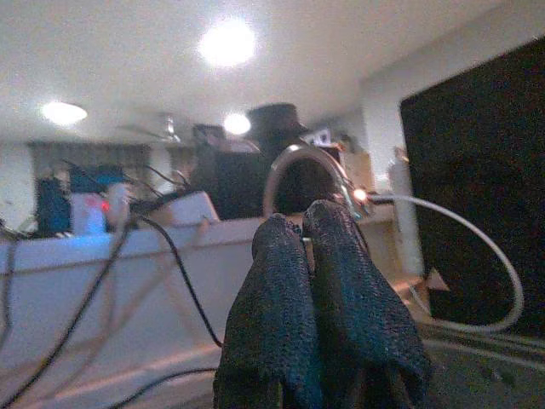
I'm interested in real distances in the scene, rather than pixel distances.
how far apart pixel (461, 332) and pixel (112, 382)
Reply in plain English.
=> Best guess: 22.4 inches.
Does pixel (112, 382) fall at a range of less than 10 inches from the camera? Yes or no?
=> No
Please determine how far apart pixel (256, 362) and pixel (459, 332) are. Reply in plain English.
=> My estimate is 26.6 inches.
What's the distance to pixel (148, 202) from the camera position? Reply in plain English.
=> Estimated at 20.4 inches.
Guess how far pixel (392, 215) is from the lens. Reply in plain English.
=> About 31.3 inches from the camera.
Can you tell how far pixel (151, 210) is from the camera? Reply in plain English.
=> 20.0 inches.
Tell me the distance from the viewpoint to pixel (256, 362). Reply in plain English.
=> 2.2 inches.
